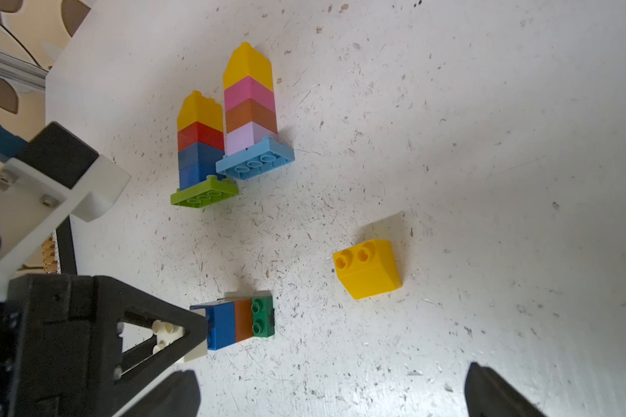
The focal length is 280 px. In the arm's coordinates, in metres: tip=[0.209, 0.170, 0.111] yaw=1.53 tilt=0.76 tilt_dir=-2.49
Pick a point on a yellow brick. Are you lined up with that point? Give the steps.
Yellow brick: pixel (250, 63)
Spot straight below the gripper: (411, 325)
Gap right in the image ≈ -0.124 m
Gap up in the image ≈ 0.197 m
Image right, in the arm's axes = (cos(yaw), sin(yaw)) = (cos(1.53), sin(1.53)) = (0.041, 0.999)
Image up, in the arm's axes = (-sin(yaw), cos(yaw)) = (-0.999, 0.041)
Move = gap right · image right + gap up · image up = -0.124 · (0.041, 0.999) + 0.197 · (-0.999, 0.041) = (-0.202, -0.116) m
New position = tip + move = (0.209, 0.170) + (-0.202, -0.116) = (0.007, 0.054) m
Distance to move = √((-0.202)² + (-0.116)²) = 0.233 m
Lined up (within 0.02 m)? 0.233 ≥ 0.02, so no
